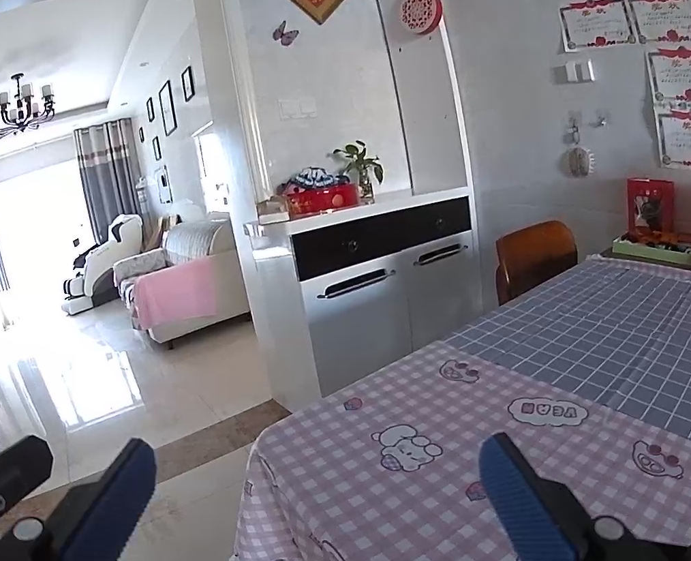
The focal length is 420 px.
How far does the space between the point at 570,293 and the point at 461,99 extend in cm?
117.7

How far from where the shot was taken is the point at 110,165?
5103 millimetres

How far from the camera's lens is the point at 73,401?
2.15 m

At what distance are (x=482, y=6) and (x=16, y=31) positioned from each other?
3182 mm

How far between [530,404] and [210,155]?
339.2 centimetres

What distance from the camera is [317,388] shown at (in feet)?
4.60

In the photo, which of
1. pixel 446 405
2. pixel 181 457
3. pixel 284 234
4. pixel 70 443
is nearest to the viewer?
pixel 446 405

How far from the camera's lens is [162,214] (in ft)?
15.71

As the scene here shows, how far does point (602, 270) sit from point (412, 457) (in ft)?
2.54

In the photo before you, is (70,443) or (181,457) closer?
(181,457)

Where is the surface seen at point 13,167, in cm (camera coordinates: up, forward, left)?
(171.3, 426.1, 446.5)

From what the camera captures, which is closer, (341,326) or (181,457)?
(341,326)

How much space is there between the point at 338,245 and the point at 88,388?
2072mm

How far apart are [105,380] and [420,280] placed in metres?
2.18

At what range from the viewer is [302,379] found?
1.50m

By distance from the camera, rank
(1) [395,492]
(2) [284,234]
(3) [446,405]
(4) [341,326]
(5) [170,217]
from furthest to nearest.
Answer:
(5) [170,217]
(4) [341,326]
(2) [284,234]
(3) [446,405]
(1) [395,492]

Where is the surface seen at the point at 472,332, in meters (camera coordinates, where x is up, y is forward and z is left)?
(-0.083, 0.666, -0.210)

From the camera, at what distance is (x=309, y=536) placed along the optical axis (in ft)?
1.13

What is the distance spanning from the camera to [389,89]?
1834 millimetres

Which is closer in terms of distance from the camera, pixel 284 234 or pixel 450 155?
pixel 284 234

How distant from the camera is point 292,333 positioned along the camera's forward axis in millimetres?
1457

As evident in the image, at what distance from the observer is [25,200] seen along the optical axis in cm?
442.6

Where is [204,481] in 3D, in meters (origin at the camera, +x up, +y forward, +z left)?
(-0.747, 1.376, 0.523)
